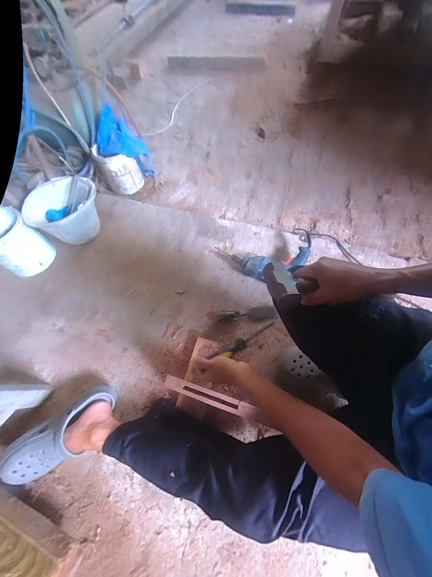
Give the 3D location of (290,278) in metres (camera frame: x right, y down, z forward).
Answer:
(0.124, -0.017, 0.371)

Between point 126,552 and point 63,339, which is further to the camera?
point 63,339

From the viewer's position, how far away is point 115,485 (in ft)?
1.93

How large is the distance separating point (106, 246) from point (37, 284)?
29.0 cm

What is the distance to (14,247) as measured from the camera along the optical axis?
79.1 centimetres

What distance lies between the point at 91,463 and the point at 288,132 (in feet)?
5.50

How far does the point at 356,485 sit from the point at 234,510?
0.704 ft

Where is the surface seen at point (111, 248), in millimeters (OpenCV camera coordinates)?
(-434, -169, 943)

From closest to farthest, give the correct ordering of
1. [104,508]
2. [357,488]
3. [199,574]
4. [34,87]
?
1. [357,488]
2. [199,574]
3. [104,508]
4. [34,87]

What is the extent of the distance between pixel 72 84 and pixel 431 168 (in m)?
1.80

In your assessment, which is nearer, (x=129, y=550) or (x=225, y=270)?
(x=129, y=550)

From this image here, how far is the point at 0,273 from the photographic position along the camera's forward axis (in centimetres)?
91.2

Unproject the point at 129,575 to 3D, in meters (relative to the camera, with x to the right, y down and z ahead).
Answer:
(-0.192, 0.639, 0.514)

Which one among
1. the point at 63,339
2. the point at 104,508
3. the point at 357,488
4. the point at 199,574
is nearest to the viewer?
the point at 357,488

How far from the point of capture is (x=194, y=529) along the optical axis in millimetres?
538

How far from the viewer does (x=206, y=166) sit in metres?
1.22

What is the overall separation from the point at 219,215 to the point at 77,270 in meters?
0.63

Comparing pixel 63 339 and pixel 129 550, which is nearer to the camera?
pixel 129 550

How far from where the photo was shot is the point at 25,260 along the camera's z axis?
83.8 cm

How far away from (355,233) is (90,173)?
4.365 feet

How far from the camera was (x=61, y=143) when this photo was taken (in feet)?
3.40

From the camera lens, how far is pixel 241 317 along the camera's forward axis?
749mm

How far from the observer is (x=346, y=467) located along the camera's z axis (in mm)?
304
